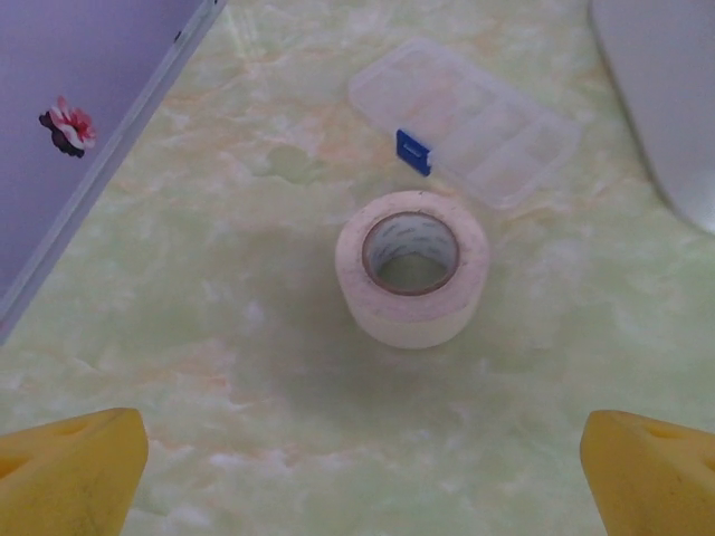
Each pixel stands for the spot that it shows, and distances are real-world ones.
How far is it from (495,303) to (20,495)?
0.628 feet

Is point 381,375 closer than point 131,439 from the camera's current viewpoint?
No

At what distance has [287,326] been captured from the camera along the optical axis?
0.726 ft

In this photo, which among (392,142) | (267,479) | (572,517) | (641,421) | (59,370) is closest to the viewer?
(641,421)

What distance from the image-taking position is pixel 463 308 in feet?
0.58

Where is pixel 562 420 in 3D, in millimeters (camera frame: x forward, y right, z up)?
(186, 87, -65)

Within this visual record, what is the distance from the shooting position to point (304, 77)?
0.31m

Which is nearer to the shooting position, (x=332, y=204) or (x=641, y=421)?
(x=641, y=421)

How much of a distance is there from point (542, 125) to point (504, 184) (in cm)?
5.1

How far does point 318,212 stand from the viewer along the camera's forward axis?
0.824 feet

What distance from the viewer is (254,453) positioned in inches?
7.67

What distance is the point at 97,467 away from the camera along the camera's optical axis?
80 mm

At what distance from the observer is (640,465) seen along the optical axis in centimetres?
7.6

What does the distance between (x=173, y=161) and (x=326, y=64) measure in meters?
0.13

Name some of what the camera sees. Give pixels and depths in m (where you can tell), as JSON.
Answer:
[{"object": "clear compartment case", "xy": [464, 117]}, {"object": "tape roll", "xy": [412, 268], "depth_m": 0.227}]

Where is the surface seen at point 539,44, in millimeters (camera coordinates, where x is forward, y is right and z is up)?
(295, 123, 151)

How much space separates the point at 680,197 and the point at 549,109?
0.09 m

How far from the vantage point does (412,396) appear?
19.8cm
